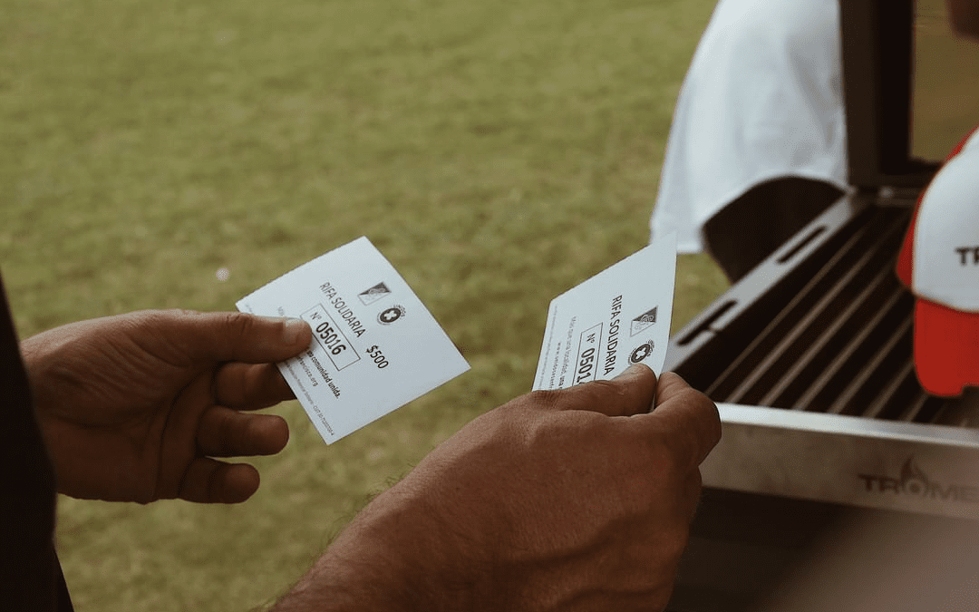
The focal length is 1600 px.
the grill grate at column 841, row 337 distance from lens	5.7 ft.
